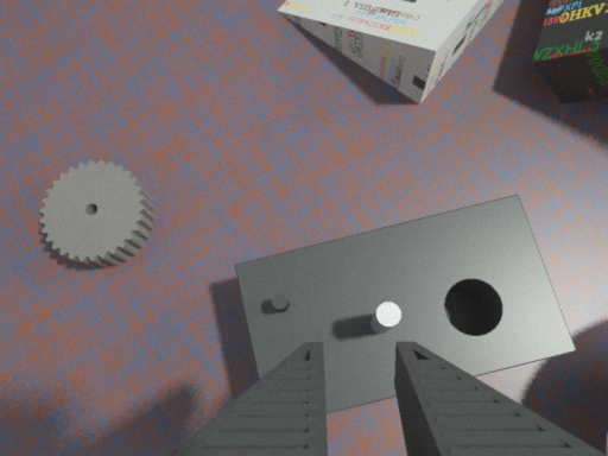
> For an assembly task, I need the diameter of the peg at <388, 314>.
~8 mm
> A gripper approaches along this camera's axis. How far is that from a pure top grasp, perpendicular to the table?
~16 degrees
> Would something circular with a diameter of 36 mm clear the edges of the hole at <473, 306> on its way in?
no
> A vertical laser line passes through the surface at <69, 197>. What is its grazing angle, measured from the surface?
~90 degrees
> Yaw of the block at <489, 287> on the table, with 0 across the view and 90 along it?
~14 degrees
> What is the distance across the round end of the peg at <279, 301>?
~6 mm
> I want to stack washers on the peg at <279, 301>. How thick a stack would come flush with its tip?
~10 mm
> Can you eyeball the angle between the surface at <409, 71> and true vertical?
~0 degrees
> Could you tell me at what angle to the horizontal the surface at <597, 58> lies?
~90 degrees
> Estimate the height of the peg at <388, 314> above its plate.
~29 mm
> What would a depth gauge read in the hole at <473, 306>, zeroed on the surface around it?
~31 mm
